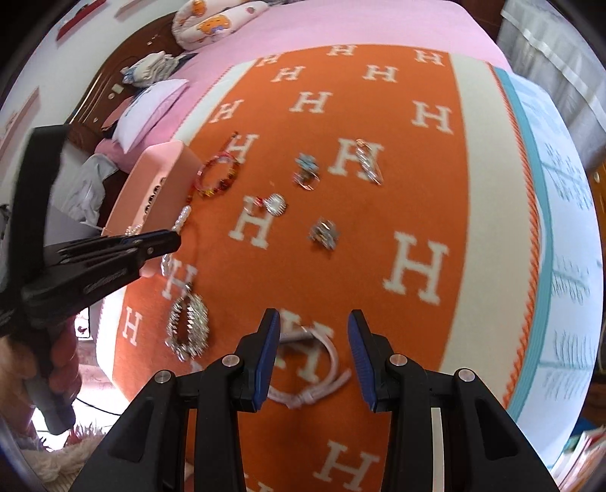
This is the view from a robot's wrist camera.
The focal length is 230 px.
The picture puts the pink watch at (322, 375) at a depth of 16 centimeters.
The pink watch at (322, 375) and the point at (268, 260) are 10 centimeters apart.
Ranking the point at (223, 130) and the point at (268, 260) by depth, the farther comes out as the point at (223, 130).
The point at (246, 276) is at a depth of 20 centimeters.
From the lens, the point at (366, 180) is about 19 centimeters away.
Measured point to point, the point at (249, 301) and the point at (366, 180) are 15 centimeters apart.
The distance from the camera to the point at (249, 301) is 19 centimeters.
The distance separating the point at (393, 165) and the point at (243, 322) is roughly 19 centimeters.
